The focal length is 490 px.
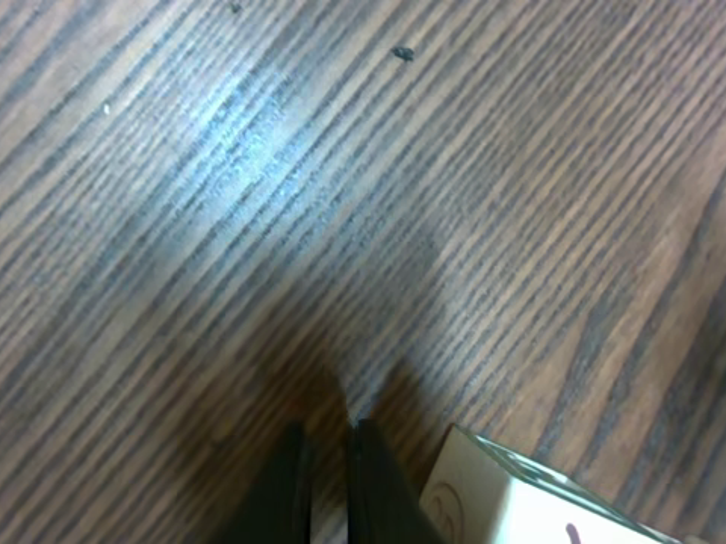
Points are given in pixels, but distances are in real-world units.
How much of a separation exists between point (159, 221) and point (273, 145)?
0.093 ft

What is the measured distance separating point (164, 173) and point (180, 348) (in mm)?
36

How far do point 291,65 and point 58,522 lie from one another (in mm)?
106

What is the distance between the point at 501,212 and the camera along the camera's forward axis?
110mm

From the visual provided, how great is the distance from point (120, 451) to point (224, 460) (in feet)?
0.070

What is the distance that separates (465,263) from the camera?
108 millimetres

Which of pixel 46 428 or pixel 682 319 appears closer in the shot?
pixel 46 428

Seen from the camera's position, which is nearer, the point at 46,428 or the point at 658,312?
the point at 46,428

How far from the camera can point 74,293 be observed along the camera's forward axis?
9.5cm

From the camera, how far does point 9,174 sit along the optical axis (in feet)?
0.307

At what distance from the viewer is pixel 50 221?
0.095 meters

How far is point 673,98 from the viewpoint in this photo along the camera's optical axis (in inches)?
4.59

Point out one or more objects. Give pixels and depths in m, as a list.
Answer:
- white block [519, 491]: 0.082 m

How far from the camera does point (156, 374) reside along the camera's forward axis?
0.098 metres

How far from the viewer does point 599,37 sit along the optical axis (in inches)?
4.48

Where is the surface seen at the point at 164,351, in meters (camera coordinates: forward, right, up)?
(0.098, -0.041, -0.016)

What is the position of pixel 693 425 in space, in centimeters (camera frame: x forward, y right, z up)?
(11.6, 7.4, -3.5)
